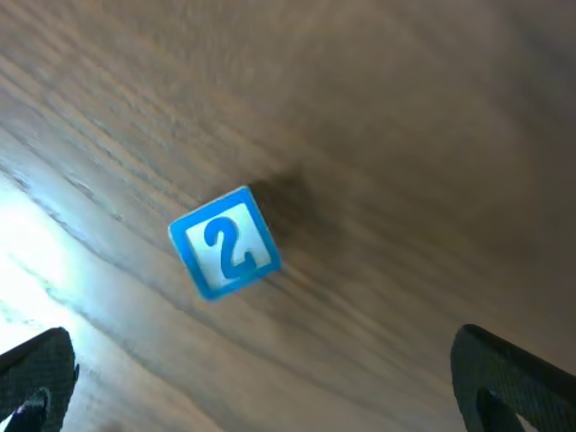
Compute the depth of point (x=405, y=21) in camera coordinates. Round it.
It's about 0.16 metres away.
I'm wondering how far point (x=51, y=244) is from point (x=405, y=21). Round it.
Straight line: 0.17 metres.
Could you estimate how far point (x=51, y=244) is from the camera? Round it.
Roughly 0.15 metres.
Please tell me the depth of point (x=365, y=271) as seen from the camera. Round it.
It's 0.17 metres away.
